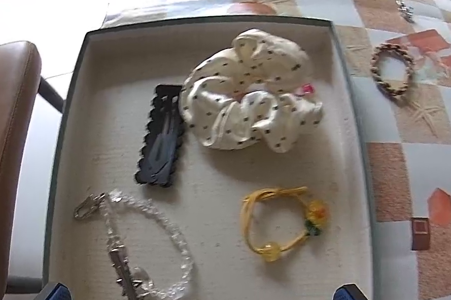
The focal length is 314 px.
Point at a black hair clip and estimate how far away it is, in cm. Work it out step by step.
Pixel: (162, 135)
Endpoints: (146, 131), (183, 140)
Size in pixels = √((183 - 146)² + (140 - 131)²) = 38 px
Real size ≈ 2.9 cm
Distance = focal length · real size / size in pixels = 314 · 2.9 / 38 = 24.0 cm
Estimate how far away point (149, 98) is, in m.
0.242
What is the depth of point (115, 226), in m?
0.218
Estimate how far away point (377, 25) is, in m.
0.248
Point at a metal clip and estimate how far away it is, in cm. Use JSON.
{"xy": [127, 284], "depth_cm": 20.3}
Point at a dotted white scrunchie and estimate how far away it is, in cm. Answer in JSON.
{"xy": [251, 92], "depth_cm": 20.1}
